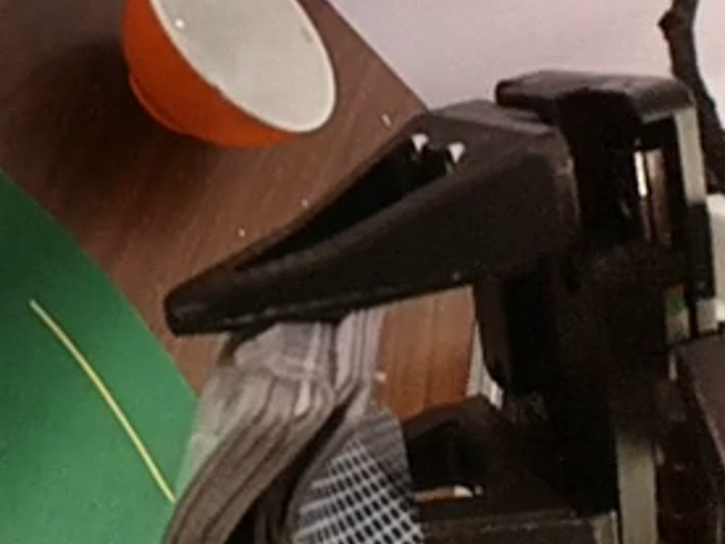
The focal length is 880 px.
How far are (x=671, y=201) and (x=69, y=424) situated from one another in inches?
8.36

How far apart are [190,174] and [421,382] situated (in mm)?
170

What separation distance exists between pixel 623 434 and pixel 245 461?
8.1 cm

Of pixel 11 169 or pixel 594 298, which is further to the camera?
pixel 11 169

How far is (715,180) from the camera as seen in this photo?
17.6 cm

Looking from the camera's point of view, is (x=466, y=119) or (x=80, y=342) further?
(x=80, y=342)

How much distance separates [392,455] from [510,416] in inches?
1.99

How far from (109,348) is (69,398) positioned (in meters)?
0.030

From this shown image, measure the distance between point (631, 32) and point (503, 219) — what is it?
55.8 cm

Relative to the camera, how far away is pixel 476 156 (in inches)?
6.17

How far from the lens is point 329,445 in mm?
124

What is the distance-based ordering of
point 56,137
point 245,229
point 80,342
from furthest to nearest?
point 245,229 > point 56,137 > point 80,342

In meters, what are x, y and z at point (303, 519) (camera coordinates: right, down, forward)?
(-0.008, 0.038, 0.131)

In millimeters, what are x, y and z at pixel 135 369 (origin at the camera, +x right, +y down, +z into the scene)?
(-84, 37, 321)

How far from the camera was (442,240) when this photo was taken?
0.500 ft

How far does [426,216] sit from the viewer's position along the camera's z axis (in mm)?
152

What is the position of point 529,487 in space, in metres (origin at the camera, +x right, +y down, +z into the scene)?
(0.035, 0.044, 0.178)

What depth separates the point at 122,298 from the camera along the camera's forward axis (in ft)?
1.086

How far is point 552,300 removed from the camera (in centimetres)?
18.0

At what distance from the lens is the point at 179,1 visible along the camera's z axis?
1.340 ft

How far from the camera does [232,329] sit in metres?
0.161

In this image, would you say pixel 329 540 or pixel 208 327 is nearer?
pixel 329 540

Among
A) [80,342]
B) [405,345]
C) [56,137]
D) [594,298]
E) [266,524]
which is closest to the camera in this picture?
[266,524]
